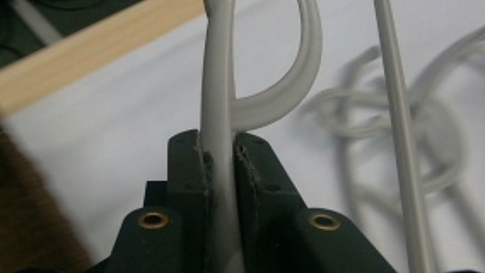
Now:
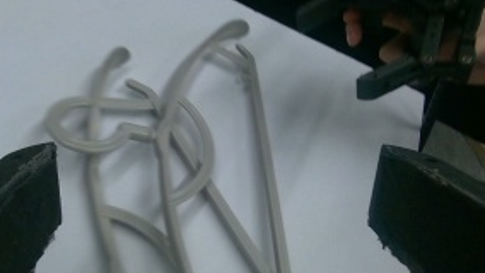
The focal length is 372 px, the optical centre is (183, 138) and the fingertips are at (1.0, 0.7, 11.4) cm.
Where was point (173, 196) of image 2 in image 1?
[421, 185]
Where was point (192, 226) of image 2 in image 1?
[435, 213]
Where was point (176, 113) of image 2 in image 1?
[426, 112]
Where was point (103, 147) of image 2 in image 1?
[358, 134]
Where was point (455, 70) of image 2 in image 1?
out of view
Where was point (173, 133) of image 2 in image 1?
[422, 130]
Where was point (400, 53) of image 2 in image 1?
out of view
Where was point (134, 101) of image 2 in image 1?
[382, 96]
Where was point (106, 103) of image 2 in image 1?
[358, 96]
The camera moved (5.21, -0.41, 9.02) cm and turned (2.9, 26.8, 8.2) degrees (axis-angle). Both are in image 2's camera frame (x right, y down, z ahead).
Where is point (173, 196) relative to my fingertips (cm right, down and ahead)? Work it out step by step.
Match in image 1: (421, 185)
Lens distortion: small
Corrected for the turn = (421, 185) rotated by (-2.9, -26.8, -8.2) degrees = (227, 178)
Shift in x = 227 - 173 = 54 px
Pixels from centre = 227 - 183 = 44 px
Depth = (focal length * move right - pixels from centre * move ahead) / shift = (372 * 5.21 - 44 * 9.02) / 54 = (1938.12 - 396.88) / 54 = 1541.24 / 54 = 28.5 cm
Right of the camera = (x - centre x) * depth / focal length = (173 - 183) * 28.5 / 372 = -0.8 cm
Down from the camera = (y - centre y) * depth / focal length = (196 - 138) * 28.5 / 372 = 4.4 cm
From the fingertips = (right, down, depth) - fingertips = (-0.8, 4.4, 28.5) - (1.0, 0.7, 11.4) = (-1.8, 3.7, 17.1) cm
If I closed now, would that point be between the fingertips? no
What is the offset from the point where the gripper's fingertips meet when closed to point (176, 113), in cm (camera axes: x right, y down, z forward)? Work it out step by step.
Match in image 1: (426, 112)
Lens distortion: small
Corrected for the turn = (426, 112) rotated by (-2.9, -26.8, -8.2) degrees = (221, 116)
Shift in x = 221 - 176 = 45 px
Pixels from centre = 221 - 183 = 38 px
Depth = (focal length * move right - pixels from centre * move ahead) / shift = (372 * 5.21 - 38 * 9.02) / 45 = (1938.12 - 342.76) / 45 = 1595.36 / 45 = 35.5 cm
Right of the camera = (x - centre x) * depth / focal length = (176 - 183) * 35.5 / 372 = -0.7 cm
Down from the camera = (y - centre y) * depth / focal length = (113 - 138) * 35.5 / 372 = -2.4 cm
From the fingertips = (right, down, depth) - fingertips = (-0.7, -2.4, 35.5) - (1.0, 0.7, 11.4) = (-1.7, -3.1, 24.1) cm
If I closed now, would that point be between the fingertips? no
